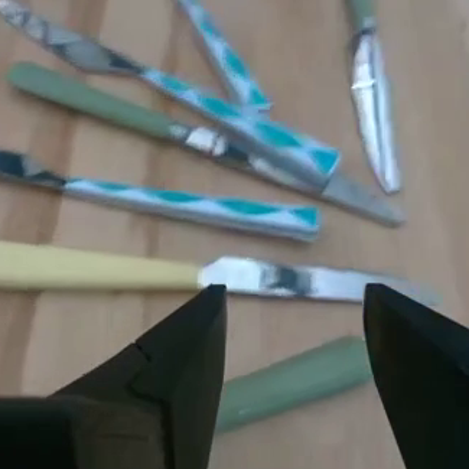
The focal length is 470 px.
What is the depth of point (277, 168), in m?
0.23
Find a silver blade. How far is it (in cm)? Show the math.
Position in the image: (254, 277)
Endpoints: (203, 271), (436, 297)
Size in the image = sqrt((436 - 203)^2 + (297 - 271)^2) = 234 px
Physical size: about 10.4 cm
Depth = focal length * physical size / size in the image = 470 * 10.4 / 234 = 20.9 cm
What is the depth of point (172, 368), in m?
0.07
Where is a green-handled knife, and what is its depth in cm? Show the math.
Position in the image: (42, 82)
Endpoints: (11, 69), (399, 212)
Size in the image = sqrt((399 - 11)^2 + (212 - 69)^2) = 414 px
Physical size: about 21.2 cm
Depth = focal length * physical size / size in the image = 470 * 21.2 / 414 = 24.1 cm
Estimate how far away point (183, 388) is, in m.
0.07
